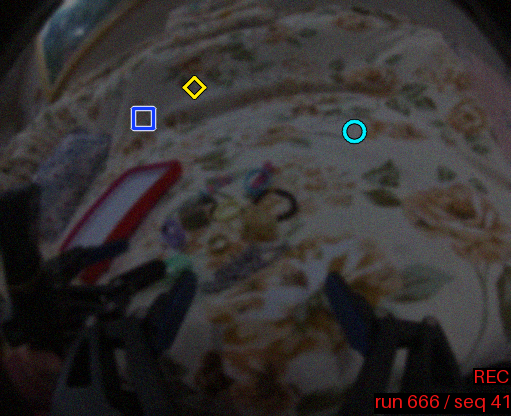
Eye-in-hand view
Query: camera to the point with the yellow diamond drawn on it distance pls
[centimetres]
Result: 53.8 cm.
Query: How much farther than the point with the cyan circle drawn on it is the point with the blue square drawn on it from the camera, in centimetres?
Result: 25.5 cm.
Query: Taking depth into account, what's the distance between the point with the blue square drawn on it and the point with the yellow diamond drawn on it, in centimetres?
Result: 23.8 cm.
